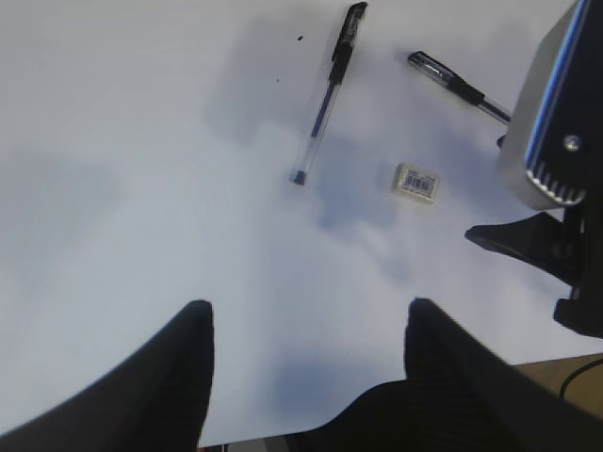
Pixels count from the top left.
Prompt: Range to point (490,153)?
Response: 37.3 centimetres

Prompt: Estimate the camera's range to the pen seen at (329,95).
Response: 34.9 centimetres

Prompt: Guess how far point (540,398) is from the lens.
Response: 7.5 centimetres

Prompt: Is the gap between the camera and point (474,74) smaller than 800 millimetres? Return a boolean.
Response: true

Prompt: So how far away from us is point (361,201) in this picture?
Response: 34.7 centimetres

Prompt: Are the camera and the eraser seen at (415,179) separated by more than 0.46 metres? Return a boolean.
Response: false

